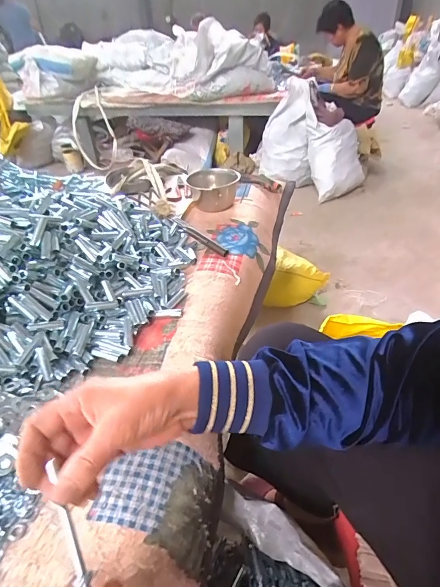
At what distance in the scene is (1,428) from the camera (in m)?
0.367

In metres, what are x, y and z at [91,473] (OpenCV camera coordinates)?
(-0.088, 0.123, 0.248)

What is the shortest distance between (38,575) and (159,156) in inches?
97.69

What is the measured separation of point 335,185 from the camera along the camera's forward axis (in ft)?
7.035

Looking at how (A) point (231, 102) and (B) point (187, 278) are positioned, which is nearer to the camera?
(B) point (187, 278)

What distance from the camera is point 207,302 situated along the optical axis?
1.785 ft

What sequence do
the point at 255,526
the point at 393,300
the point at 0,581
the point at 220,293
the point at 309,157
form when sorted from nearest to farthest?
the point at 0,581 < the point at 255,526 < the point at 220,293 < the point at 393,300 < the point at 309,157

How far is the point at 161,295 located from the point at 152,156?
2.196 meters

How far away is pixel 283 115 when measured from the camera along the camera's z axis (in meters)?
2.118

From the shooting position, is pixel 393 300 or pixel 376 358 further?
pixel 393 300

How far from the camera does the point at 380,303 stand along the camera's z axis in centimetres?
133.2

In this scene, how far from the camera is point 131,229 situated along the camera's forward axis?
2.088 feet

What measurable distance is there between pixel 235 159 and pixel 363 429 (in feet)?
7.860

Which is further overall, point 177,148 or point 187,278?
point 177,148

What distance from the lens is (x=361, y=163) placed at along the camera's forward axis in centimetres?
234.1

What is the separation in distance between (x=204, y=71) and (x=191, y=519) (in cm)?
241.2

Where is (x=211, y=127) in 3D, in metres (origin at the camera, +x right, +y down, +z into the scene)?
(-0.051, -1.010, 2.202)

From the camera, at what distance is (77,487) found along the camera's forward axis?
0.242m

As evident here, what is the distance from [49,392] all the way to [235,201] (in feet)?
1.957

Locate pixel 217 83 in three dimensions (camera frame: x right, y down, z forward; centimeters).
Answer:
(-1.4, -129.9, 223.9)

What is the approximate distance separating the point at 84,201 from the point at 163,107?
208.0 cm

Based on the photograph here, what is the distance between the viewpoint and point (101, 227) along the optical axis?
1.956 ft

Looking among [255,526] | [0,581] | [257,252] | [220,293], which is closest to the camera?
[0,581]
